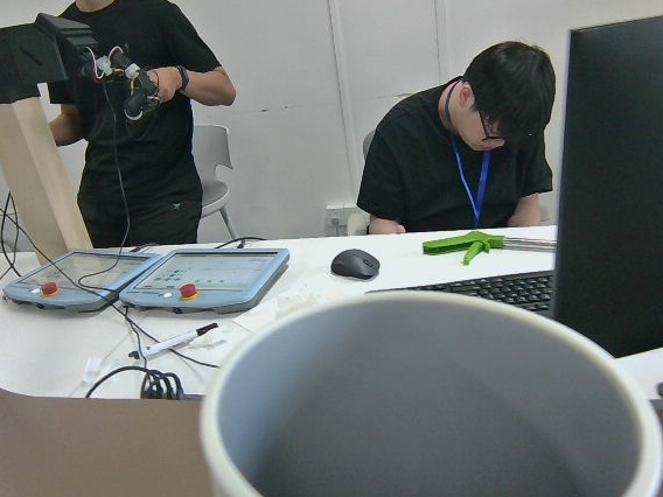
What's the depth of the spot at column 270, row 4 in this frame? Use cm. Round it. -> 221
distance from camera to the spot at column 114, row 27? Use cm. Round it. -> 152
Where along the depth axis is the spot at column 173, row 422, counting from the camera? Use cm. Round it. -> 59
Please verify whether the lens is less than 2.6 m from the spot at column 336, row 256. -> Yes.
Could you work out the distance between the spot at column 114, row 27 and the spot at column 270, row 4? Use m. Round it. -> 0.87
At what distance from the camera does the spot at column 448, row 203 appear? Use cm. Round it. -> 143
